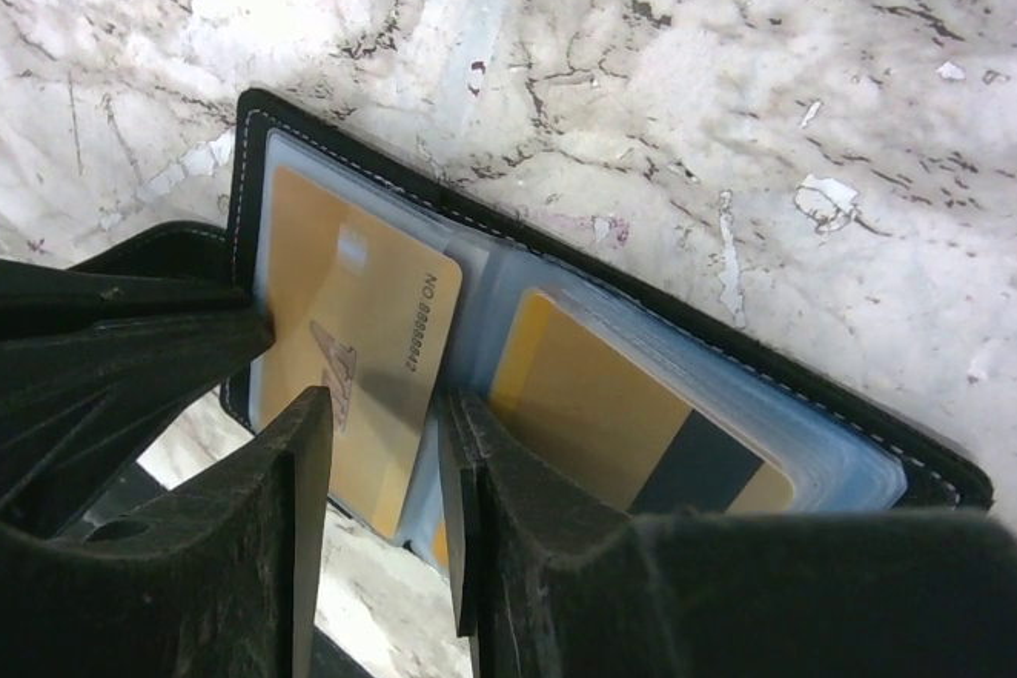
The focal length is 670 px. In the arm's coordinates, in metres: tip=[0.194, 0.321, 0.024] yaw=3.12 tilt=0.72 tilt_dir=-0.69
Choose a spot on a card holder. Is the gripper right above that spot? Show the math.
Card holder: at (452, 222)
Spot straight below the gripper: (399, 391)
Offset right in the image ≈ 0.011 m
Offset up in the image ≈ 0.041 m
Image right, in the arm's axes = (cos(yaw), sin(yaw)) = (cos(3.12), sin(3.12)) = (-1.000, 0.022)
Image up, in the arm's axes = (-sin(yaw), cos(yaw)) = (-0.022, -1.000)
Move = offset right × image right + offset up × image up = 0.011 × (-1.000, 0.022) + 0.041 × (-0.022, -1.000) = (-0.012, -0.041) m
New position = tip + move = (0.194, 0.321) + (-0.012, -0.041) = (0.182, 0.280) m
Length of the move = √((-0.012)² + (-0.041)²) = 0.043 m
Lined up (within 0.02 m)? 0.043 ≥ 0.02, so no
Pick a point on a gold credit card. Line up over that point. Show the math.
Gold credit card: at (361, 286)
Spot straight below the gripper: (399, 391)
Offset right in the image ≈ -0.010 m
Offset up in the image ≈ 0.024 m
Image right, in the arm's axes = (cos(yaw), sin(yaw)) = (cos(3.12), sin(3.12)) = (-1.000, 0.022)
Image up, in the arm's axes = (-sin(yaw), cos(yaw)) = (-0.022, -1.000)
Move = offset right × image right + offset up × image up = -0.010 × (-1.000, 0.022) + 0.024 × (-0.022, -1.000) = (0.009, -0.024) m
New position = tip + move = (0.194, 0.321) + (0.009, -0.024) = (0.203, 0.297) m
Length of the move = √(0.009² + (-0.024)²) = 0.026 m
Already lined up (within 0.02 m)? 0.026 ≥ 0.02, so no
